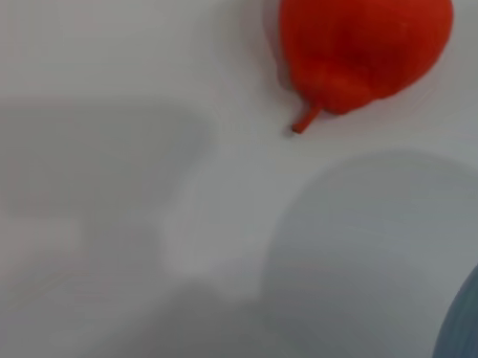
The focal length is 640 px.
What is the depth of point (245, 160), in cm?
30.5
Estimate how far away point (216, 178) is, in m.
0.299
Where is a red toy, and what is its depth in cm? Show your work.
Position in the image: (367, 12)
Edge pixels: (281, 41), (451, 19)
Span in the image = sqrt((451 - 281)**2 + (41 - 19)**2) = 171 px
Actual span ~ 8.1 cm
Distance from the camera = focal length * actual span / span in the image = 640 * 8.1 / 171 = 30.3 cm
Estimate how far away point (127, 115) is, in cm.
30.5
